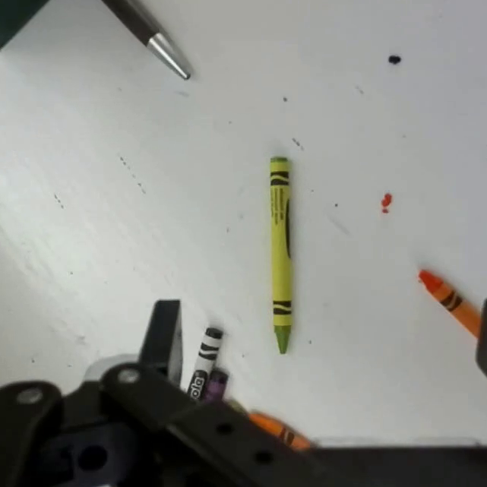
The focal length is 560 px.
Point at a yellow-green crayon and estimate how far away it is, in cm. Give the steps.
Location: (281, 248)
Endpoints: (280, 157), (283, 353)
Span in the image = √((283 − 280)² + (353 − 157)²) = 196 px
Real span ≈ 9.0 cm
Distance from the camera = focal length × real span ÷ span in the image = 560 × 9.0 ÷ 196 = 25.7 cm
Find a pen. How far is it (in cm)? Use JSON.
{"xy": [130, 16], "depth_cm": 26.3}
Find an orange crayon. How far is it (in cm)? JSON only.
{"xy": [448, 302], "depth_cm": 24.9}
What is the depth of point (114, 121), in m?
0.27
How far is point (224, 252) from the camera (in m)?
0.27
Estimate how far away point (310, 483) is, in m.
0.08
